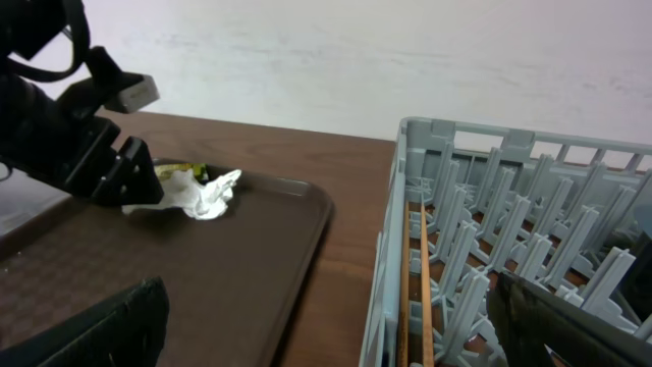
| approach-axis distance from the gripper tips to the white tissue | 0.27 m |
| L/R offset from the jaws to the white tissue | 0.14 m to the left |
